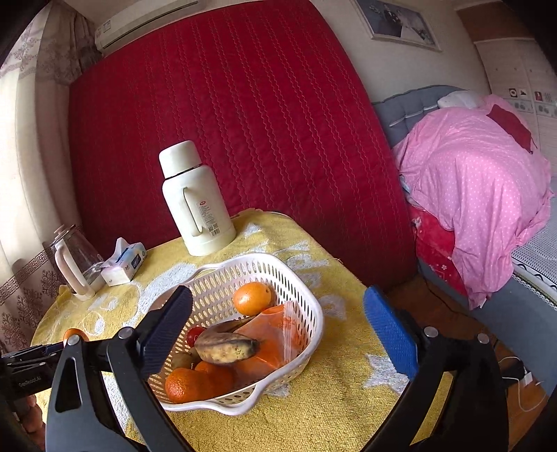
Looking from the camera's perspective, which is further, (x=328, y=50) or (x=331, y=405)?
(x=328, y=50)

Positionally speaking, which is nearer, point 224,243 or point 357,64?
point 224,243

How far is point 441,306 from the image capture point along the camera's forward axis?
0.800m

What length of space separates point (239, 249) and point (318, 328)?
31.2 cm

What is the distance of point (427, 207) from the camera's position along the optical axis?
0.916 meters

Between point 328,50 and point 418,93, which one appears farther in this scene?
point 418,93

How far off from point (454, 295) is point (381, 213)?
23.23 inches

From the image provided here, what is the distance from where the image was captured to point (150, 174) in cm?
89.4

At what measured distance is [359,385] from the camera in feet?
0.458

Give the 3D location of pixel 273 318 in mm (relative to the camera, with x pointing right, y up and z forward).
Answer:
(-2, -79, 176)

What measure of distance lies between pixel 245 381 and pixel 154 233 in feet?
3.192

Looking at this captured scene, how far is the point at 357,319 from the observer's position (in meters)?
0.211

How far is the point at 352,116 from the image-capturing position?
94.2 cm

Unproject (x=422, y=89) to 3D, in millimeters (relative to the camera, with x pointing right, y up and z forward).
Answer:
(1172, 1114, 1137)

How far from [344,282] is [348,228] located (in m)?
0.769

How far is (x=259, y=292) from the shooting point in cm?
23.1

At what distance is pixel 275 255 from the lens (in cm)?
36.9

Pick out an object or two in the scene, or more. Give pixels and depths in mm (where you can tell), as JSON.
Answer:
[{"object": "kiwi", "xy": [181, 360], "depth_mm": 162}, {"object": "orange-tinted plastic bag", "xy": [279, 334], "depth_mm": 162}, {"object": "small red fruit", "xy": [196, 336]}, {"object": "browned banana", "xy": [226, 348], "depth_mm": 135}]
